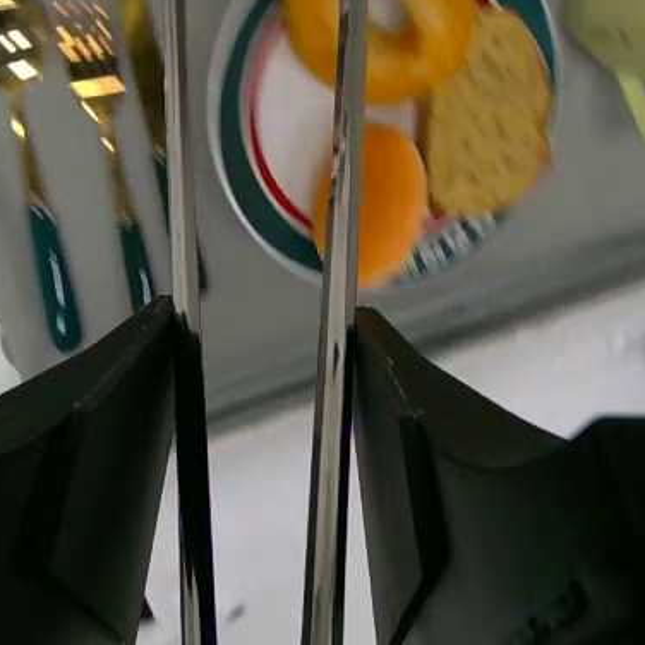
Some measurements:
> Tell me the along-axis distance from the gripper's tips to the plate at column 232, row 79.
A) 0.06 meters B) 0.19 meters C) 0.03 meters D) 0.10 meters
B
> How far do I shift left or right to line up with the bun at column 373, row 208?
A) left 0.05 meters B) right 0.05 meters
B
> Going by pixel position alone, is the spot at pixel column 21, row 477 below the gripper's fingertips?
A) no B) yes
B
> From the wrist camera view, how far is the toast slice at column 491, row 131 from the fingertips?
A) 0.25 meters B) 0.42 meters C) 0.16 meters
A
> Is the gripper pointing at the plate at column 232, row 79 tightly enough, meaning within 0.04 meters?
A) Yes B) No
B
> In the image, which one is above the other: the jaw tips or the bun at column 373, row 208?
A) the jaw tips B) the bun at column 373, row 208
B
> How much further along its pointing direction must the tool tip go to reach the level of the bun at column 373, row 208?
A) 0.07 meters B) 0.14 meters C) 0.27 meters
B
